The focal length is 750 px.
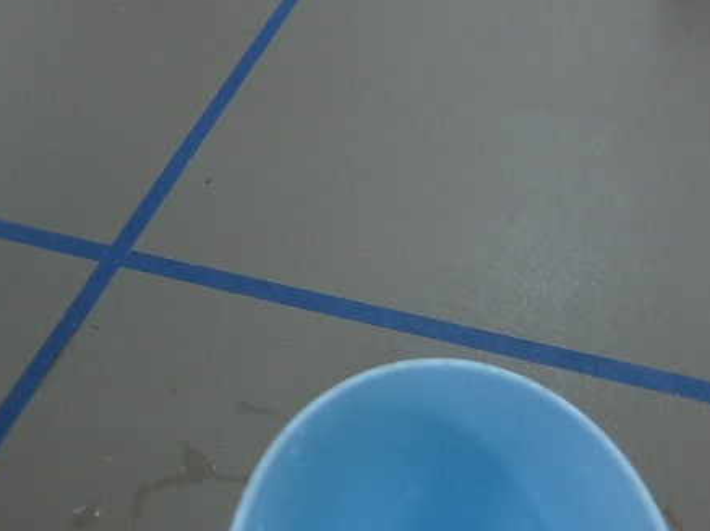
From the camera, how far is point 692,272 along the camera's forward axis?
33.6cm

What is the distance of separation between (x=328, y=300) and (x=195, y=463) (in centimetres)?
8.9

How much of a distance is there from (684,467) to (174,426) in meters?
0.195

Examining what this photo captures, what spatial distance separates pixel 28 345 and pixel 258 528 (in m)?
0.193

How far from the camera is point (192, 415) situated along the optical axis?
297 mm

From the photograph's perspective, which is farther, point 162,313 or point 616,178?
point 616,178

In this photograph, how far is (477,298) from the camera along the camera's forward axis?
1.080 ft

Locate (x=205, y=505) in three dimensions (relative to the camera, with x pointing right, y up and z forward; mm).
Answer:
(-54, -87, 274)

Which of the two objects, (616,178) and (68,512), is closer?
(68,512)

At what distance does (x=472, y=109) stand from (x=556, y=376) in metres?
0.169

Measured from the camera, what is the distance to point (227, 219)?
361 mm

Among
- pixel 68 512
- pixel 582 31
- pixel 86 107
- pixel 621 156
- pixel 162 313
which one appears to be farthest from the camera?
pixel 582 31

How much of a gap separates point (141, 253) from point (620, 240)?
0.223 meters

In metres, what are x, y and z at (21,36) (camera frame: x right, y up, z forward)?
(-0.204, 0.141, 0.458)

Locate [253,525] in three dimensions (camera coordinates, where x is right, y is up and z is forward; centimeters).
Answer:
(-2.2, -5.6, 16.4)

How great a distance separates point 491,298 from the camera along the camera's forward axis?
329 millimetres

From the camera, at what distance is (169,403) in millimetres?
300

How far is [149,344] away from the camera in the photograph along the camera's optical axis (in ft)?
1.042

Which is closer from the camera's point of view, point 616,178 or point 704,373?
point 704,373

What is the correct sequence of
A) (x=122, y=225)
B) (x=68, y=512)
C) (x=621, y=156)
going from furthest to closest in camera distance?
(x=621, y=156), (x=122, y=225), (x=68, y=512)

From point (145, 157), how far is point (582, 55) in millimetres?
258

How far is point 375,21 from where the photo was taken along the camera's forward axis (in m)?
0.462

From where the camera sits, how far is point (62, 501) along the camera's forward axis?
276 millimetres
